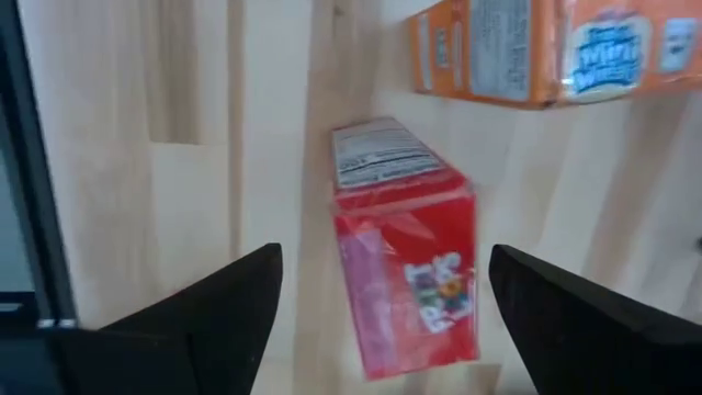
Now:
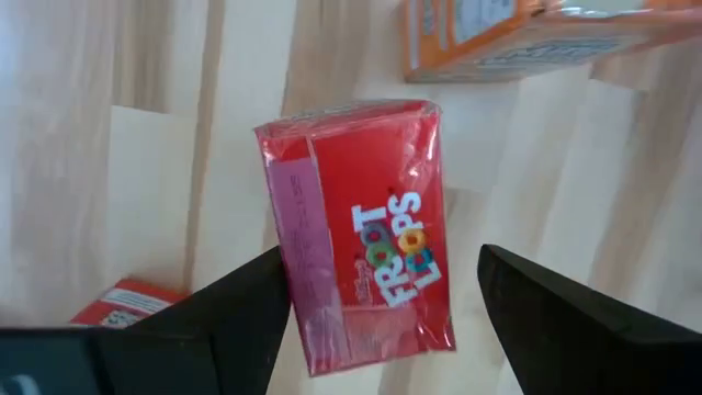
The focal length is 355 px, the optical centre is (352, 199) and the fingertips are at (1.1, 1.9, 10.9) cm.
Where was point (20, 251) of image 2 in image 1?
[90, 273]
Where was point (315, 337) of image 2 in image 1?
[373, 354]
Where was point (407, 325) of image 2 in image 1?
[444, 345]
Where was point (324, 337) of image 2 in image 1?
[380, 354]
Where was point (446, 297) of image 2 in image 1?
[475, 323]
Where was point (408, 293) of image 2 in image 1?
[447, 324]
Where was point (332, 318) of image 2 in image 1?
[387, 342]
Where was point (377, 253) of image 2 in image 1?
[424, 297]
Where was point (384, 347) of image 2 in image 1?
[426, 360]
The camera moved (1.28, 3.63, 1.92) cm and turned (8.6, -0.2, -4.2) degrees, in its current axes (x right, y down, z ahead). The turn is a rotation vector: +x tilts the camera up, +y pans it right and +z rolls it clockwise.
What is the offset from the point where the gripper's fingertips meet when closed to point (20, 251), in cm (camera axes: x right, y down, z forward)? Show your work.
Match in image 1: (90, 273)
Lens distortion: small
Corrected for the turn = (90, 273) rotated by (-8.6, 0.2, 4.2) degrees = (75, 310)
Disparity in y = 310 - 251 = 59 px
Pixels from centre = 310 - 199 = 111 px
Depth = (focal length × move down - pixels from centre × move ahead) / disparity = (355 × 3.63 - 111 × 1.92) / 59 = (1288.65 - 213.12) / 59 = 1075.53 / 59 = 18.2 cm
Right of the camera ≈ -17.3 cm
Down from the camera ≈ 2.7 cm
From the fingertips = (right, down, depth) - fingertips = (-17.3, 2.7, 18.2) - (1.1, 1.9, 10.9) = (-18.4, 0.8, 7.3) cm
If I closed now, would that point be between the fingertips? no
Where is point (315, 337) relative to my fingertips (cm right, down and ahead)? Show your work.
Match in image 1: (373, 354)
Lens distortion: small
Corrected for the turn = (373, 354) rotated by (-8.6, 0.2, 4.2) degrees = (362, 424)
Disparity in y = 424 - 337 = 87 px
Pixels from centre = 424 - 199 = 225 px
Depth = (focal length × move down - pixels from centre × move ahead) / disparity = (355 × 3.63 - 225 × 1.92) / 87 = (1288.65 - 432) / 87 = 856.65 / 87 = 9.8 cm
Right of the camera = (x - centre x) × depth / focal length = (315 - 352) × 9.8 / 355 = -1.0 cm
Down from the camera = (y - centre y) × depth / focal length = (337 - 199) × 9.8 / 355 = 3.8 cm
From the fingertips = (right, down, depth) - fingertips = (-1.0, 3.8, 9.8) - (1.1, 1.9, 10.9) = (-2.1, 1.9, -1.1) cm
If I closed now, would that point be between the fingertips? maybe
